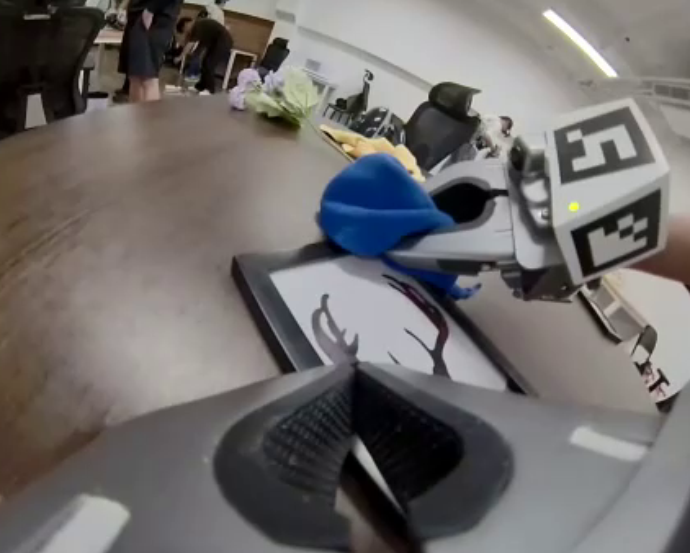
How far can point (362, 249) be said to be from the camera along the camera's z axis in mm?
180

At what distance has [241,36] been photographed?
2.845 metres

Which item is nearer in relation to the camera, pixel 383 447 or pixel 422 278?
pixel 383 447

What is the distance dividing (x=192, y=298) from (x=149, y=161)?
16.0cm

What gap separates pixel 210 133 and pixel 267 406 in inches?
12.98

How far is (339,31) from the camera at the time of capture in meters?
2.765

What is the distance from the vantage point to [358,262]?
0.196 m

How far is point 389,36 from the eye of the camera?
8.861 feet

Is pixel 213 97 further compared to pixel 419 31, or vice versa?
pixel 419 31

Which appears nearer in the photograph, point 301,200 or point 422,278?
point 422,278

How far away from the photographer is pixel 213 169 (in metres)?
0.209

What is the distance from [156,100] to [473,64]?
4.468 metres

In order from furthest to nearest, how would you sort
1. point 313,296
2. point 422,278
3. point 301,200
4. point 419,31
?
point 419,31
point 301,200
point 422,278
point 313,296

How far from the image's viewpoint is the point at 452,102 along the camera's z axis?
0.944 m

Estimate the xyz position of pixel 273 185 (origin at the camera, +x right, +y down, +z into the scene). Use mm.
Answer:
(-73, -92, 234)

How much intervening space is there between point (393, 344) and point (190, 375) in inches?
4.41

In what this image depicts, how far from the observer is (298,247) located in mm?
174

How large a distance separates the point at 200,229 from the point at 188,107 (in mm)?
308

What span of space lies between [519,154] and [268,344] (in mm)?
194

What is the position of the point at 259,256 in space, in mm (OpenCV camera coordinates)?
(-54, -12, 149)

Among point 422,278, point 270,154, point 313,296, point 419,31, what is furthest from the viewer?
point 419,31

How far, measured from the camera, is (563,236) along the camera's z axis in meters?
0.104

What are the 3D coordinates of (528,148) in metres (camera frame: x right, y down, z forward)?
(0.118, -0.079, 0.122)
